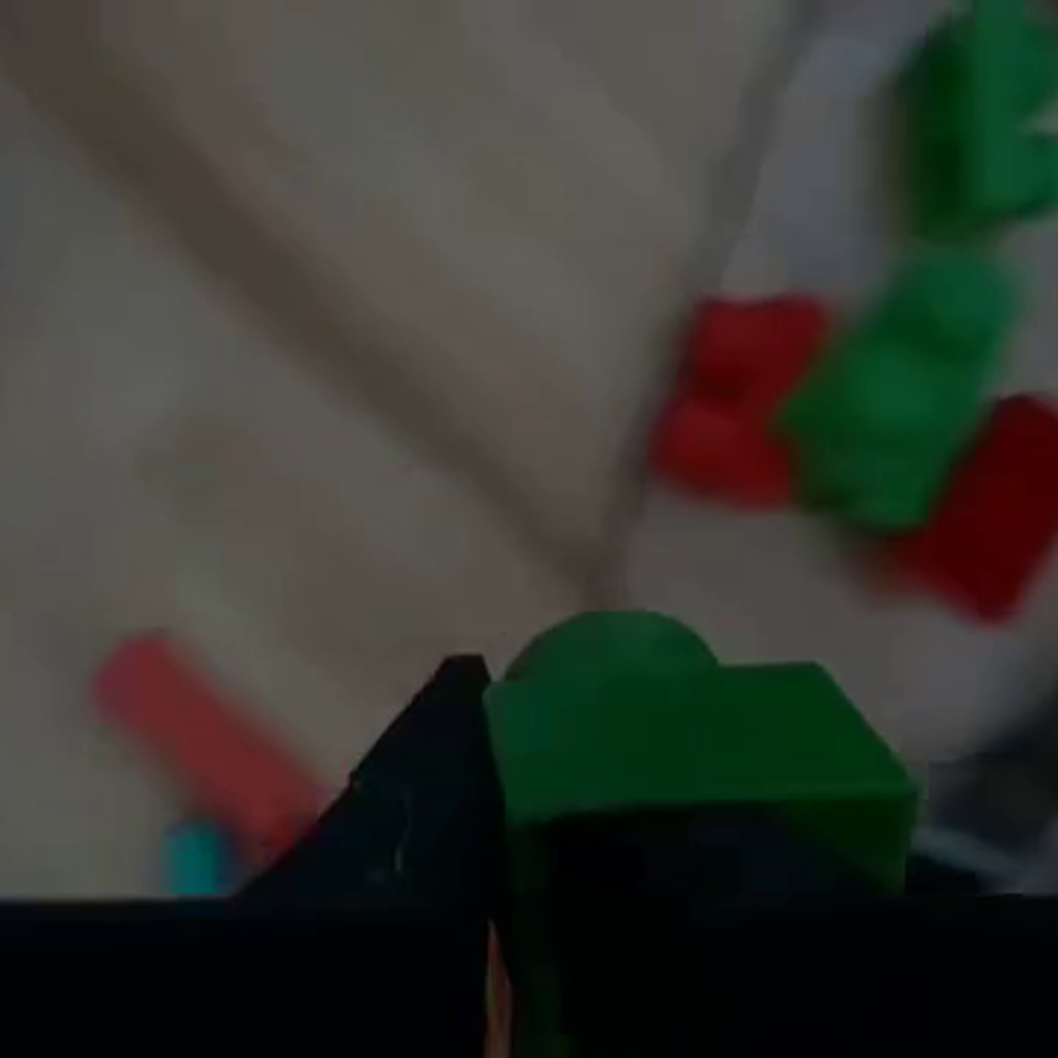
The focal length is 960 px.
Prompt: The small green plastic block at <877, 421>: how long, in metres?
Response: about 0.083 m

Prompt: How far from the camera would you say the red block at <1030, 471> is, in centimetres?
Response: about 27.4 cm

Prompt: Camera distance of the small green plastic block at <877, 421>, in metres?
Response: about 0.253 m

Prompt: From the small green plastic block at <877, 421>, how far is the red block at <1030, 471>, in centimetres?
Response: about 5.9 cm

